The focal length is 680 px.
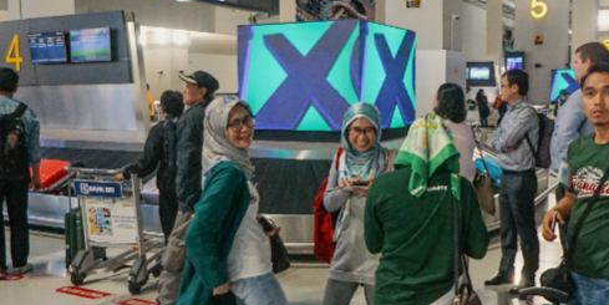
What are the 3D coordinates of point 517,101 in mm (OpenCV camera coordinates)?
(1600, -384, 4967)

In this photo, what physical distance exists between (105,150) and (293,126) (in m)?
2.59

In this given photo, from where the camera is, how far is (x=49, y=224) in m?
8.42

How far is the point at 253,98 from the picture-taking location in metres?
8.32

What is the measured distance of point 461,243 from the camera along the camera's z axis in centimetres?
261

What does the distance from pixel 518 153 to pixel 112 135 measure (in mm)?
6532

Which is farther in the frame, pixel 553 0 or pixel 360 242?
pixel 553 0

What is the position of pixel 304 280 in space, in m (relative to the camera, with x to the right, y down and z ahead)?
(0.01, 1.14, 5.99)

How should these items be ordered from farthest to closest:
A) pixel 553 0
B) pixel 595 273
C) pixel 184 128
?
pixel 553 0 → pixel 184 128 → pixel 595 273

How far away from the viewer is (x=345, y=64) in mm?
7976

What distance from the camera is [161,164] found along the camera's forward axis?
541 centimetres

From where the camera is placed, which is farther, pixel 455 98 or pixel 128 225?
pixel 128 225

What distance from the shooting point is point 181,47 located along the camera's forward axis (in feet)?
76.3

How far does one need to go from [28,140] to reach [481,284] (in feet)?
13.5

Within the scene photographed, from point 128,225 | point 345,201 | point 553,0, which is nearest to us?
point 345,201

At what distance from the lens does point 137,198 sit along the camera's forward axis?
18.7 ft

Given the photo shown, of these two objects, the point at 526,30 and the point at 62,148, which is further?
the point at 526,30

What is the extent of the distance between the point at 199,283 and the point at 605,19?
93.1 ft

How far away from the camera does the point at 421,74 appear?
1309 cm

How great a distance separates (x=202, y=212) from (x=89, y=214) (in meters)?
3.61

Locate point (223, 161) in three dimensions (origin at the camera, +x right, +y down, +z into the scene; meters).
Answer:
(-0.33, 0.04, 2.87)

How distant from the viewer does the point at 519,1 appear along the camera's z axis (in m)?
18.8

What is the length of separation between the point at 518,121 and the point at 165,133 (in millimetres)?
2640
